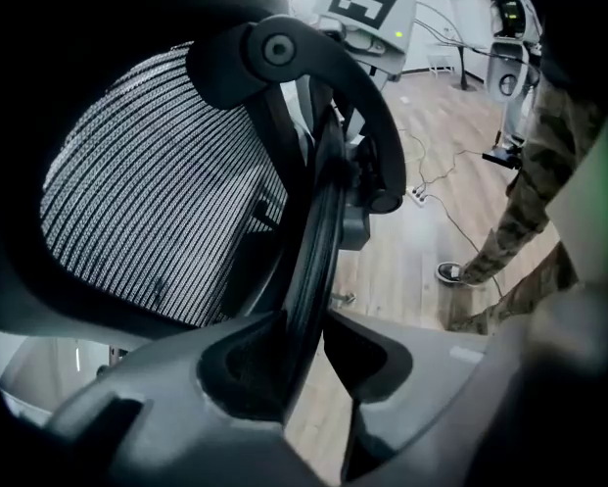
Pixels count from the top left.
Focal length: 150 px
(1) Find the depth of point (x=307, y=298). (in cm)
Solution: Roughly 7.9 centimeters
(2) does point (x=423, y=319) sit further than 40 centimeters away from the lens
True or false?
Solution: True
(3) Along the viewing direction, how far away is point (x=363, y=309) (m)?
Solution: Roughly 0.814 meters
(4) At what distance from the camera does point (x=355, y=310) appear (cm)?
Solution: Roughly 83.4 centimeters
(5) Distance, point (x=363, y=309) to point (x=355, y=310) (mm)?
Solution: Roughly 48 millimeters
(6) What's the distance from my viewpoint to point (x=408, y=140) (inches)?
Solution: Roughly 41.5 inches
